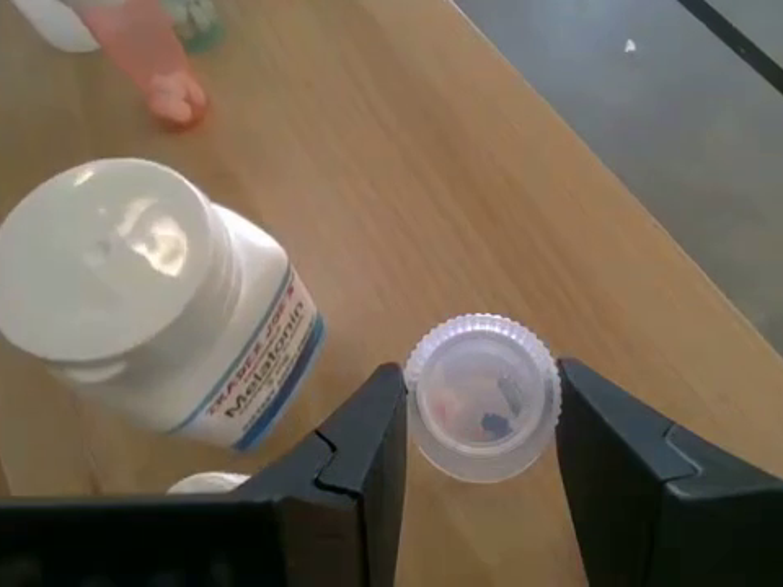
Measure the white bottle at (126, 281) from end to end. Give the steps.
Physical size ≈ 7.8 cm
Edge pixels: (16, 207), (292, 393)
Apparent size = √((292 − 16)² + (393 − 207)²) = 333 px
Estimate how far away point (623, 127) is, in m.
1.46
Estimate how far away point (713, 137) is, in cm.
144.7
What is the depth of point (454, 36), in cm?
22.1
